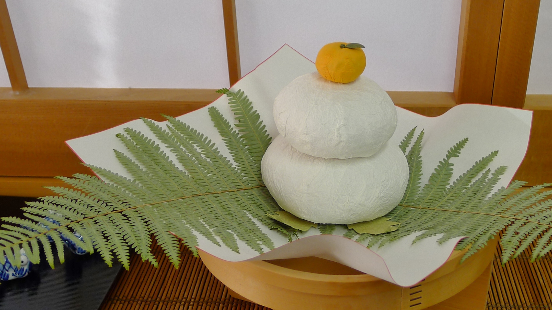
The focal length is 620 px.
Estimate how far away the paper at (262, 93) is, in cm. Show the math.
Edge pixels: (67, 141), (456, 244)
Real size ≈ 28.0 cm
Size in pixels = √((456 − 67)² + (244 − 141)²) = 402 px
Distance from the camera = focal length × real size ÷ size in pixels = 620 × 28.0 ÷ 402 = 43.2 cm
